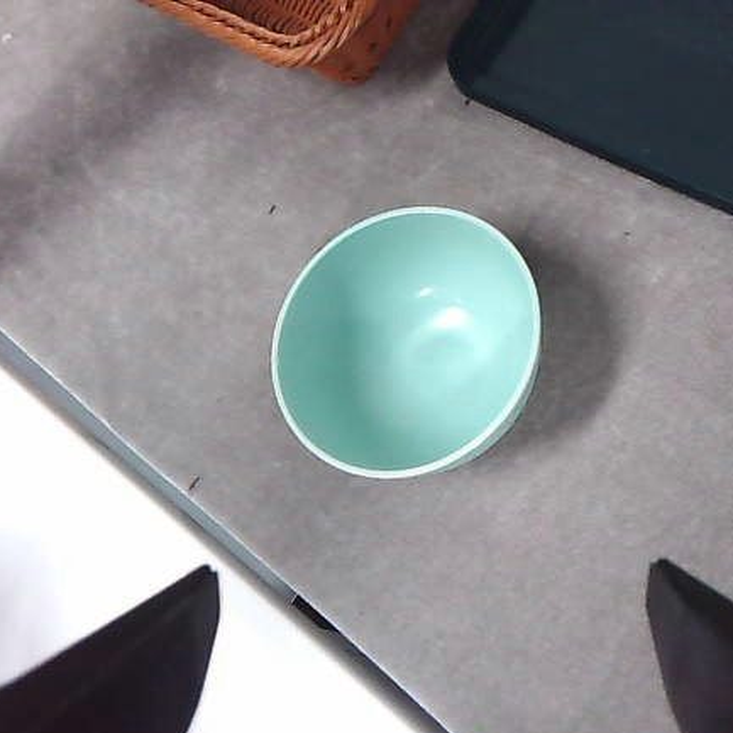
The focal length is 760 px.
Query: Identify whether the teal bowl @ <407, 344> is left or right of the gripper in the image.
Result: left
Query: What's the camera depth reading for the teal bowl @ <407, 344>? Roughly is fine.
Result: 37 cm
